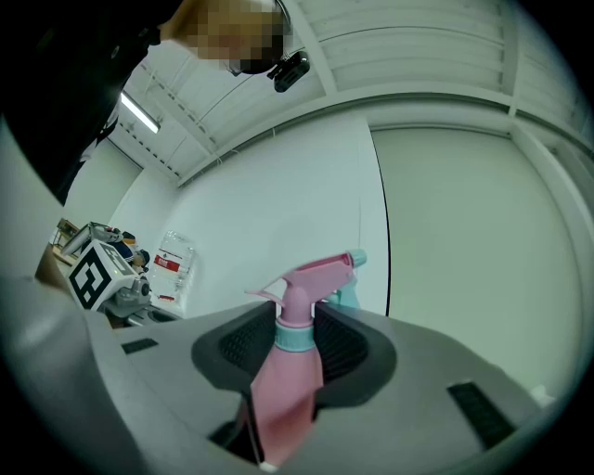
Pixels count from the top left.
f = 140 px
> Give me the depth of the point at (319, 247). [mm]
518 mm
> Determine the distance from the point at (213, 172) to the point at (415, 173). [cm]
246.9 cm
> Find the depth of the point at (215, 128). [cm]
153.1 cm
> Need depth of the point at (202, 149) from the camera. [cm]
173.0 cm
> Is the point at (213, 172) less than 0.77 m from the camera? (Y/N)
N
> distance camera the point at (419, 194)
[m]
0.569 m
